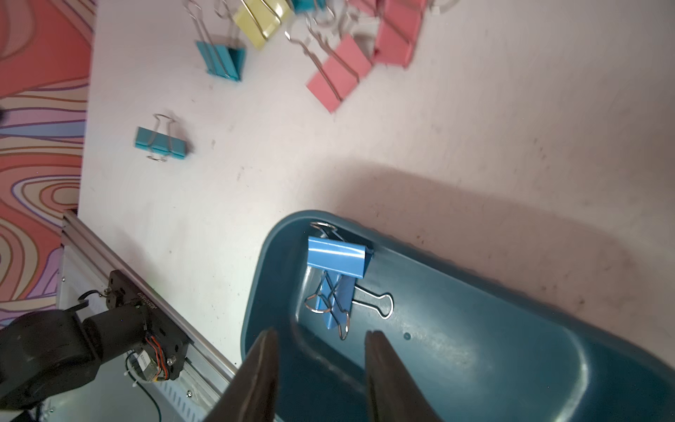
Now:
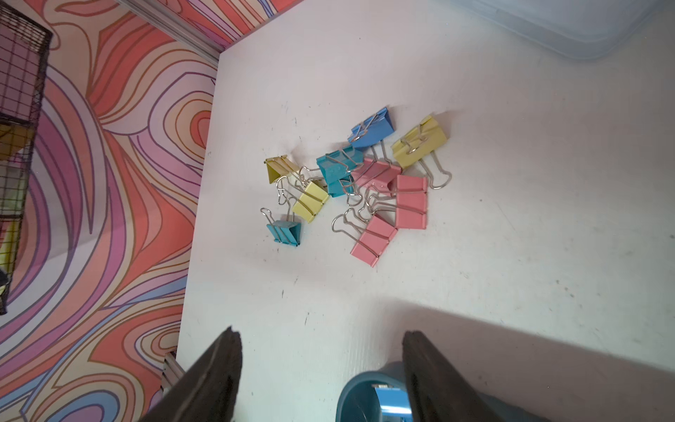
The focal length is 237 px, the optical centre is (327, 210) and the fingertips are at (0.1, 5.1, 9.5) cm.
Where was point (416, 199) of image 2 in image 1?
[408, 21]
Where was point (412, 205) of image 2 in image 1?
[400, 29]
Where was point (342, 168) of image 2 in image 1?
out of view
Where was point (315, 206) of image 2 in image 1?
[269, 22]
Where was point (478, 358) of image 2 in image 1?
[422, 219]
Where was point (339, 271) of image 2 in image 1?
[289, 118]
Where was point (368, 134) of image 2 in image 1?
out of view
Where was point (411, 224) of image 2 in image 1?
[391, 58]
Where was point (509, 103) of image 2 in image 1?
out of view
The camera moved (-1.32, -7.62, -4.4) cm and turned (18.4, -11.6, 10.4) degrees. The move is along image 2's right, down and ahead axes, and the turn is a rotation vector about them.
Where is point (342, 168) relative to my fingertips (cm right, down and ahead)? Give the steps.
Same point in image 1: out of view, so can't triangulate
Depth by eye ≈ 30.0 cm
Right of the camera ≈ 1.9 cm
Down from the camera ≈ -5.0 cm
Offset = (right, down, depth) - fingertips = (1.9, -5.0, 30.0) - (0.1, 5.1, 9.5) = (1.8, -10.1, 20.5) cm
Between the fingers? no
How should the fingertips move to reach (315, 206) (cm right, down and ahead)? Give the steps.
Same point in image 1: (269, 22)
Lens distortion: small, but non-square pixels can throw off triangulation
Depth by eye ≈ 33.6 cm
Right of the camera = (x - centre x) · depth / focal length = (315 - 327) · 33.6 / 237 = -1.7 cm
Down from the camera = (y - centre y) · depth / focal length = (206 - 210) · 33.6 / 237 = -0.6 cm
Offset = (right, down, depth) - fingertips = (-1.7, -0.6, 33.6) - (0.1, 5.1, 9.5) = (-1.8, -5.7, 24.1) cm
Between the fingers? no
